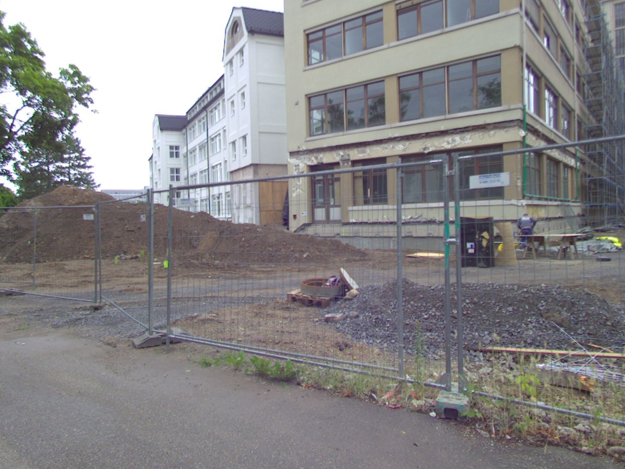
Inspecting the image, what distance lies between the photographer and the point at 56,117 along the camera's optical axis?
19288 mm

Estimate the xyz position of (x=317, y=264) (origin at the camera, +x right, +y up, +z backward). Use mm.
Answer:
(155, -1003, -16312)

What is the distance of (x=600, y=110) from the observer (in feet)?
141

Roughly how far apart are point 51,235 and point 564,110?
113ft

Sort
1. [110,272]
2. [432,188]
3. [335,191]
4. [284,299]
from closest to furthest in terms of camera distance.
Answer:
[284,299]
[110,272]
[432,188]
[335,191]

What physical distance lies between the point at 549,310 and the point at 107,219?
18.8 metres

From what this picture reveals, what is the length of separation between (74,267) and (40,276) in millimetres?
1711

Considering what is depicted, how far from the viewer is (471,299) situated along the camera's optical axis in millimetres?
6625

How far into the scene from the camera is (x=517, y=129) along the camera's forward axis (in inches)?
875

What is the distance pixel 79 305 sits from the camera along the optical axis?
9.60 m

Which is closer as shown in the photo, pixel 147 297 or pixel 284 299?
pixel 284 299

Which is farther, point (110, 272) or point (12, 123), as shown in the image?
point (12, 123)

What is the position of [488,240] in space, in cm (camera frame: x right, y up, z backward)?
(515, -18, -1452)

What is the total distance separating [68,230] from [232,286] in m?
12.5

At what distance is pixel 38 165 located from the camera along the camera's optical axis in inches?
2845

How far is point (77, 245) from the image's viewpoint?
19123 millimetres

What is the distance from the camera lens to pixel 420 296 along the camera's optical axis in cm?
702

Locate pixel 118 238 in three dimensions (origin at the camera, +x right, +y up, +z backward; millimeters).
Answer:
(-8263, -180, -19545)

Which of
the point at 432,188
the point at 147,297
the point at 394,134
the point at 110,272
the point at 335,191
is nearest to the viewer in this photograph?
the point at 147,297

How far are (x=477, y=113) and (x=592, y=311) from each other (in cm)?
1858

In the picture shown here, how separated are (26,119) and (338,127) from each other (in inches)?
799

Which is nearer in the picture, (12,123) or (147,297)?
(147,297)

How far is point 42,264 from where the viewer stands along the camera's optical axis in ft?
57.0
